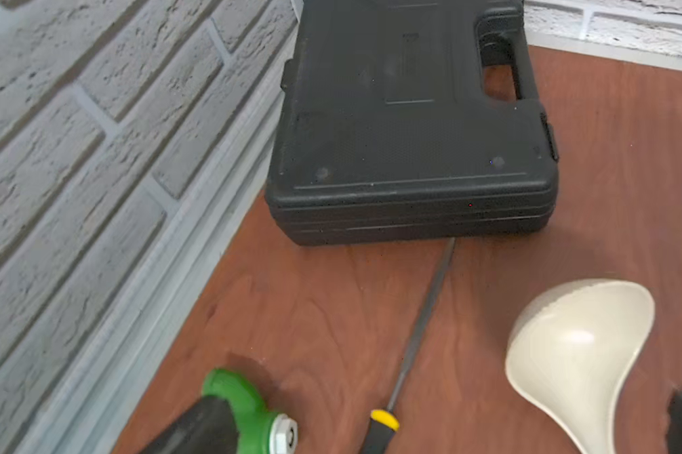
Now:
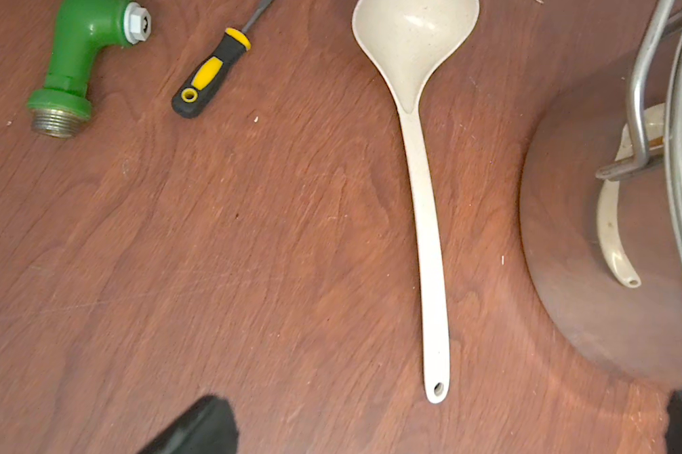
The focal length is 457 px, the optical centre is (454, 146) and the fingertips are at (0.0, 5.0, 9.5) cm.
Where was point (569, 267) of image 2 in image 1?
out of view
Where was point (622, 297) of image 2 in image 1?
out of view
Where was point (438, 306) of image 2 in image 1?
out of view
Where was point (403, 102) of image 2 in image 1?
[593, 452]
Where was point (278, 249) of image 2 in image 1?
out of view
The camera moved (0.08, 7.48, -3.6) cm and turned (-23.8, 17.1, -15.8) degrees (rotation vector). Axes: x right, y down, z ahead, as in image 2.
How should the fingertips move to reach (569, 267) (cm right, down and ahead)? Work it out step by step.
Match in image 1: out of view, so can't triangulate
Depth ≈ 29.5 cm
Right of the camera ≈ 7.4 cm
Down from the camera ≈ 7.3 cm
Offset = (right, down, depth) - fingertips = (7.4, 7.3, 29.5) - (0.0, 5.0, 9.5) = (7.4, 2.3, 20.0) cm
Is that point where the fingertips would close? no
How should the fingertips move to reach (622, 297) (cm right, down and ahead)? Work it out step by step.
Match in image 1: out of view, so can't triangulate
Depth ≈ 25.4 cm
Right of the camera ≈ 9.4 cm
Down from the camera ≈ 7.8 cm
Offset = (right, down, depth) - fingertips = (9.4, 7.8, 25.4) - (0.0, 5.0, 9.5) = (9.4, 2.8, 15.9) cm
Is that point where the fingertips would close? no
